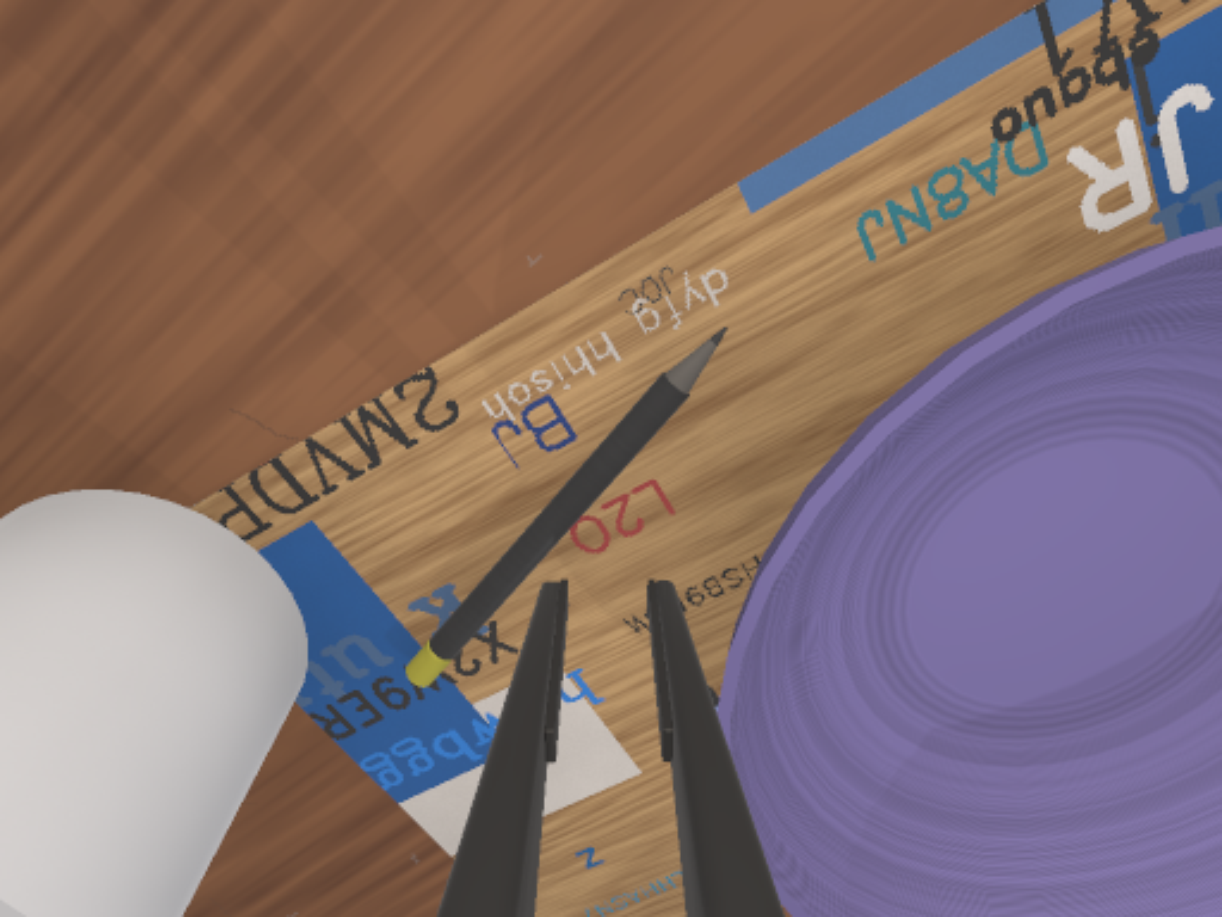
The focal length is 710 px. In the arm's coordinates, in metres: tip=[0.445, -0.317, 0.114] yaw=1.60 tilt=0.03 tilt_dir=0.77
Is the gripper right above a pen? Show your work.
Pen: pixel (562, 512)
Where the gripper would land: (605, 529)
Error right in the picture: about -0.011 m
Error up in the picture: about 0.009 m
Picture right, in the arm's axes = (cos(yaw), sin(yaw)) = (cos(1.60), sin(1.60)) = (-0.029, 1.000)
Picture up, in the arm's axes = (-sin(yaw), cos(yaw)) = (-1.000, -0.029)
Move = error right * picture right + error up * picture up = -0.011 * (-0.029, 1.000) + 0.009 * (-1.000, -0.029) = (-0.009, -0.011) m
Goal = tip + move = (0.445, -0.317) + (-0.009, -0.011) = (0.436, -0.328) m
Distance to move = sqrt((-0.009)^2 + (-0.011)^2) = 0.014 m
Lined up (within 0.02 m)? 0.014 < 0.02, so yes
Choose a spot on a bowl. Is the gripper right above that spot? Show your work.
Bowl: pixel (1006, 624)
Where the gripper would land: (605, 529)
Error right in the picture: about 0.106 m
Error up in the picture: about -0.030 m
Picture right, in the arm's axes = (cos(yaw), sin(yaw)) = (cos(1.60), sin(1.60)) = (-0.029, 1.000)
Picture up, in the arm's axes = (-sin(yaw), cos(yaw)) = (-1.000, -0.029)
Move = error right * picture right + error up * picture up = 0.106 * (-0.029, 1.000) + (-0.030) * (-1.000, -0.029) = (0.027, 0.107) m
Goal = tip + move = (0.445, -0.317) + (0.027, 0.107) = (0.472, -0.210) m
Distance to move = sqrt(0.027^2 + 0.107^2) = 0.110 m
Lined up (within 0.02 m)? 0.110 >= 0.02, so no
